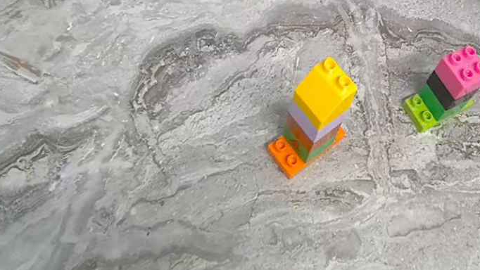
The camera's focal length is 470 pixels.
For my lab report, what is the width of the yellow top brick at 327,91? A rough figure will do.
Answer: 4 centimetres.
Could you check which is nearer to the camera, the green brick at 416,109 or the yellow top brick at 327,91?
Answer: The yellow top brick.
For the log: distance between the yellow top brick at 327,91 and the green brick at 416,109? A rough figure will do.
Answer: 13 centimetres.
